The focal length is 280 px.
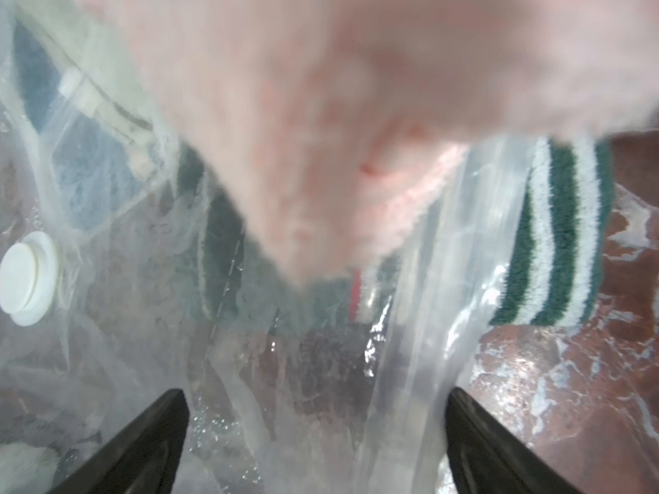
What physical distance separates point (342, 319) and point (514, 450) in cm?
9.0

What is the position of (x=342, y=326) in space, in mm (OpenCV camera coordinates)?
(7, 40, 150)

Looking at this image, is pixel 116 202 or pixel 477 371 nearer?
pixel 477 371

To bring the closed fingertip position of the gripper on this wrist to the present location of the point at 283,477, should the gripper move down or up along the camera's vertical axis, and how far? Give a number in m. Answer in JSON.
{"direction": "down", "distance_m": 0.062}

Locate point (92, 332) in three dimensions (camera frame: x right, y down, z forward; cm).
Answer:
(-15.3, 5.2, 16.8)

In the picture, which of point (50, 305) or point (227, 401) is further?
point (50, 305)

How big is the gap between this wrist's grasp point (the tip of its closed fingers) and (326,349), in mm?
54

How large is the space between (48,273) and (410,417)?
23.2cm

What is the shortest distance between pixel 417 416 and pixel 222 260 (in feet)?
0.431

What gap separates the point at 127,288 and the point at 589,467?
10.05 inches

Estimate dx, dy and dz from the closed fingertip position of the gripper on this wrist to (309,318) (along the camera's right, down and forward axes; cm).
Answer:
(-0.5, -1.3, 5.7)

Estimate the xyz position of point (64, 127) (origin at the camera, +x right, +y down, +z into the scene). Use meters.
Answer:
(-0.162, -0.068, 0.158)

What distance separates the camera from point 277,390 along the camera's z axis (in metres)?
0.149

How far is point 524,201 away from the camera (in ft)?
0.392

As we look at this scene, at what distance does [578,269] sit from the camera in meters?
0.112

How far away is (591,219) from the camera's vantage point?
111mm

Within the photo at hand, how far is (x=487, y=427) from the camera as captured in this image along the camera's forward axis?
7.6cm

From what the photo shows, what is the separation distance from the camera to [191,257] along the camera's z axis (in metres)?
0.167

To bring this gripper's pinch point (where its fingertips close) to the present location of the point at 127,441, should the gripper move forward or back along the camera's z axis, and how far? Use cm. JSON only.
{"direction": "back", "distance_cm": 2.8}

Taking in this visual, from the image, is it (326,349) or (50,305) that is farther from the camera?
(50,305)

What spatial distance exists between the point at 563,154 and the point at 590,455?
12.3 centimetres

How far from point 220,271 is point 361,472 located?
4.90 inches

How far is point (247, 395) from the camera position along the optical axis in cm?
15.1

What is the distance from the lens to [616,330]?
0.447ft

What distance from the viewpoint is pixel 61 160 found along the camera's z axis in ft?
0.545
